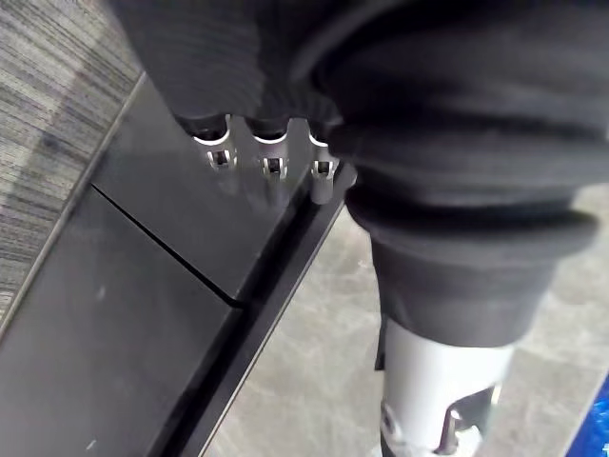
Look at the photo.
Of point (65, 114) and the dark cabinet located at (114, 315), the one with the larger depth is point (65, 114).
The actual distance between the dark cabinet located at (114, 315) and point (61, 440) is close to 126 mm.
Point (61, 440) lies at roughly 268 mm from the camera.
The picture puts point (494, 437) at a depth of 126 mm.
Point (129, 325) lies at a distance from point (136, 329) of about 12 mm.
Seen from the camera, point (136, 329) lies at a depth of 257 mm.
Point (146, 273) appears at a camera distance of 272 mm.
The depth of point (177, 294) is 244 mm.
